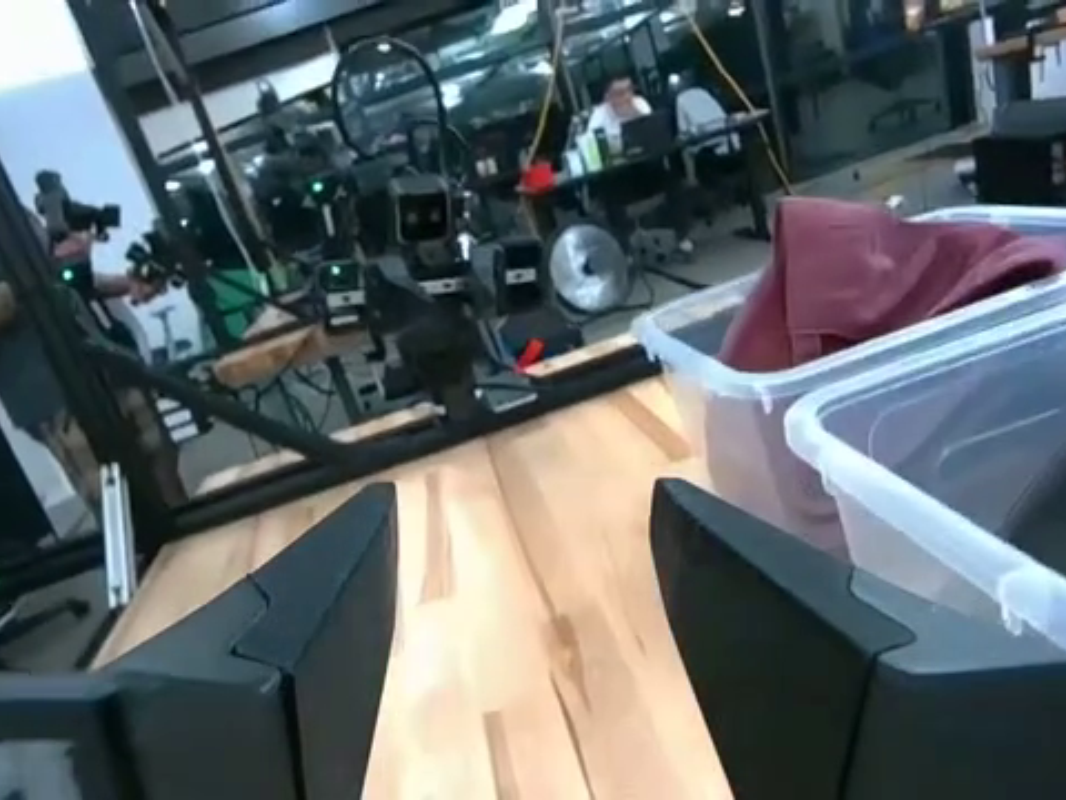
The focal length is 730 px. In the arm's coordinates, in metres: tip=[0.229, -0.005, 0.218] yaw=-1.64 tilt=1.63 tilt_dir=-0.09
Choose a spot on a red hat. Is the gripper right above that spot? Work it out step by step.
Red hat: at (887, 265)
Spot straight below the gripper: below the image
Gap right in the image ≈ 0.236 m
Gap up in the image ≈ 0.361 m
Image right, in the arm's axes = (cos(yaw), sin(yaw)) = (cos(-1.64), sin(-1.64)) = (-0.069, -0.998)
Image up, in the arm's axes = (-sin(yaw), cos(yaw)) = (0.998, -0.069)
Move = gap right × image right + gap up × image up = 0.236 × (-0.069, -0.998) + 0.361 × (0.998, -0.069) = (0.344, -0.260) m
Goal = tip + move = (0.229, -0.005) + (0.344, -0.260) = (0.573, -0.265) m
Distance to move = √(0.344² + (-0.260)²) = 0.431 m
Lined up (within 0.02 m)? 0.431 ≥ 0.02, so no
